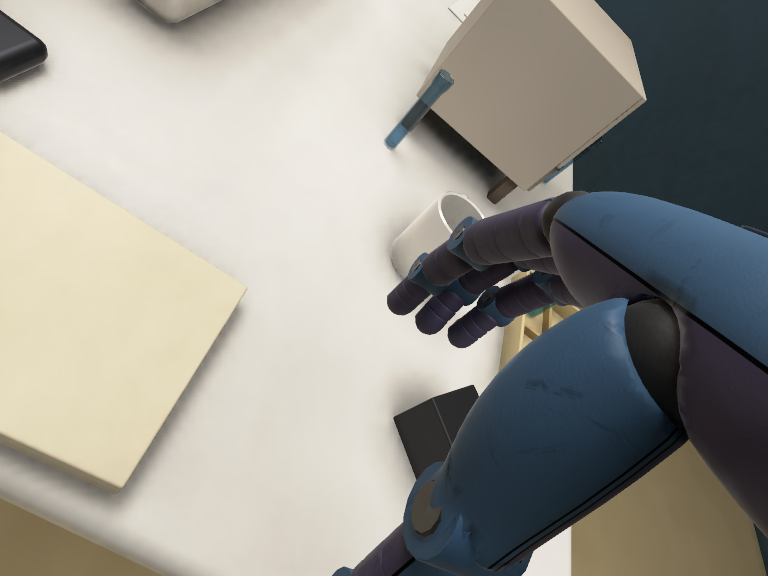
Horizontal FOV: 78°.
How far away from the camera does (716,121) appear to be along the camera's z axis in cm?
224.1

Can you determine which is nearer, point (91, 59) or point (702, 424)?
point (702, 424)

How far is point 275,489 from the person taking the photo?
0.330 metres

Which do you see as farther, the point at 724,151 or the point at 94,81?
the point at 724,151

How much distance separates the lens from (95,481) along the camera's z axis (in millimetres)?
265

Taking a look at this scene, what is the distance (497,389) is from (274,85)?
53.6 centimetres

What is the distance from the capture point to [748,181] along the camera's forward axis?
238.2 centimetres

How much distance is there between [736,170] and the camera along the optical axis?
7.751ft

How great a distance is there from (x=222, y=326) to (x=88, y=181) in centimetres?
15.3

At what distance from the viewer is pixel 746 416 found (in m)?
0.062

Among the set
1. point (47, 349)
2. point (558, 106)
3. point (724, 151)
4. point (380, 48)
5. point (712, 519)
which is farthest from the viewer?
point (724, 151)

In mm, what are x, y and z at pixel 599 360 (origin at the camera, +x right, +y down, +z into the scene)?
(36, 12, 80)

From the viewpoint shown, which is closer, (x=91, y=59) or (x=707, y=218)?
(x=707, y=218)

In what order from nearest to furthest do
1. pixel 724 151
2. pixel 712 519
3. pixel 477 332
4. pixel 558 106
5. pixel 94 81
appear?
pixel 477 332
pixel 94 81
pixel 558 106
pixel 712 519
pixel 724 151

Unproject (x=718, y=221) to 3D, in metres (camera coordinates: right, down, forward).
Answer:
(0.063, -0.012, 0.090)

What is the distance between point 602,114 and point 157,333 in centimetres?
54.1

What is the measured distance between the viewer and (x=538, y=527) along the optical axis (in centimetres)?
8.8

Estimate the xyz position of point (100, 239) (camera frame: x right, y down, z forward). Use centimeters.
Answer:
(-19.0, -3.3, 32.1)

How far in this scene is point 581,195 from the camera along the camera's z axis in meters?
0.129

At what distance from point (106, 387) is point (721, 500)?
2.766 m

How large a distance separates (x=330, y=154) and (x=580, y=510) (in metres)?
0.504

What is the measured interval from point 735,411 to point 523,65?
1.909ft

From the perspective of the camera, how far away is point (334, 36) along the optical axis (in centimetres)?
67.6
